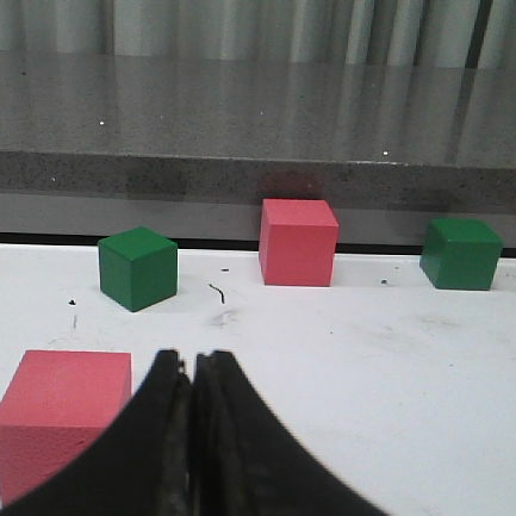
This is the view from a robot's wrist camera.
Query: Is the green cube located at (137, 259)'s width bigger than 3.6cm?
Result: yes
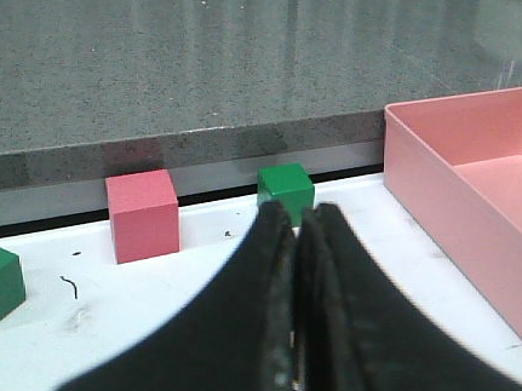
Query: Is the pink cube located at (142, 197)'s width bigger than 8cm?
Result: no
